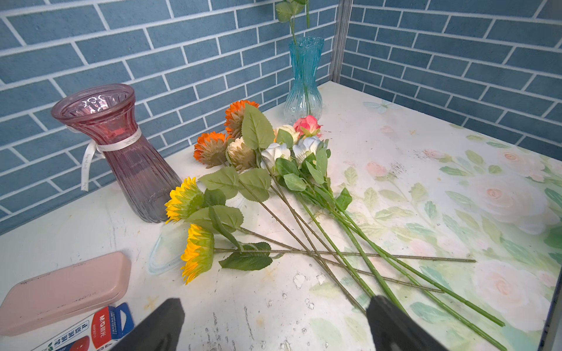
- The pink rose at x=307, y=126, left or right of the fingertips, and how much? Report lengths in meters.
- right 0.081 meters
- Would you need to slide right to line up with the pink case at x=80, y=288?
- no
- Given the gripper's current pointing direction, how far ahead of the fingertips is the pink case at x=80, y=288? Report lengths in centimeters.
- 13.5 centimeters
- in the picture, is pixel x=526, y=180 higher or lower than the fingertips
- higher
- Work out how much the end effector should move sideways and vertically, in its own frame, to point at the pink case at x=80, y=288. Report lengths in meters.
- left 0.287 meters / down 0.166 meters
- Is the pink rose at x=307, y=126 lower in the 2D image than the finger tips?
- no
